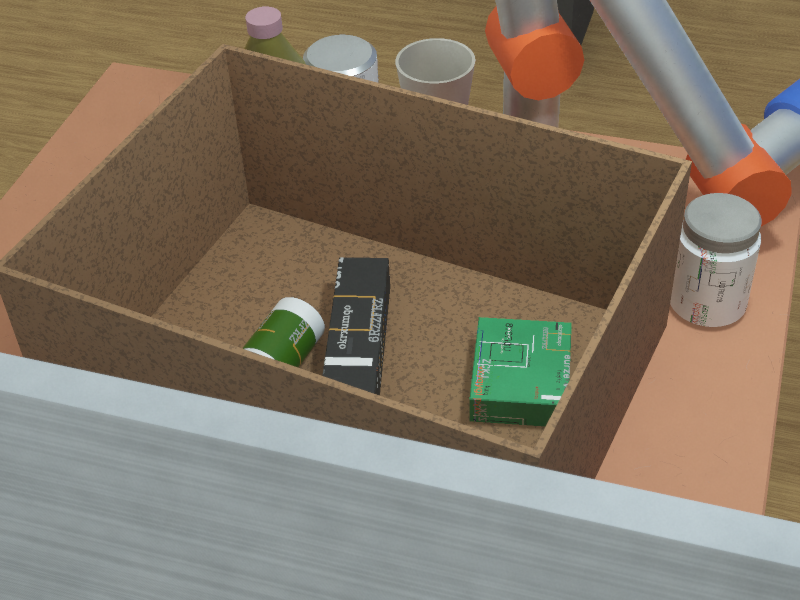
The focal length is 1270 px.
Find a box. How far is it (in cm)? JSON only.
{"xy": [519, 370], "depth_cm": 96.9}
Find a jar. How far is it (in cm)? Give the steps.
Pixel: (716, 259)
Edges: (707, 326), (727, 194)
Span in pixels = √((727 - 707)² + (326 - 194)²) = 134 px
True span ≈ 10.8 cm
Depth = focal length · true span / span in pixels = 1270 · 10.8 / 134 = 102.4 cm
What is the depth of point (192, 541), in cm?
58.5
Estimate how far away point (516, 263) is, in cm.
106.2
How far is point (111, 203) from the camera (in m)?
0.965
